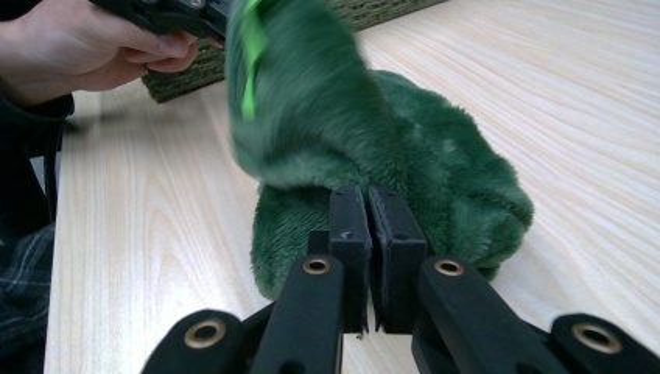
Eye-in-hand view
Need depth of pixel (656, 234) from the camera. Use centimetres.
17.9 cm.
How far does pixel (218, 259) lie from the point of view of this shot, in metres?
0.204 m.
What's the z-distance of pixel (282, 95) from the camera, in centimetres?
11.4 cm.
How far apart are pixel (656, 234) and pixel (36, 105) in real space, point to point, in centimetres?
44.1 cm.
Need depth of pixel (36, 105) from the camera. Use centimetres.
28.1 cm.
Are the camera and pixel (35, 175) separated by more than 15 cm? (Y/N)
Y.
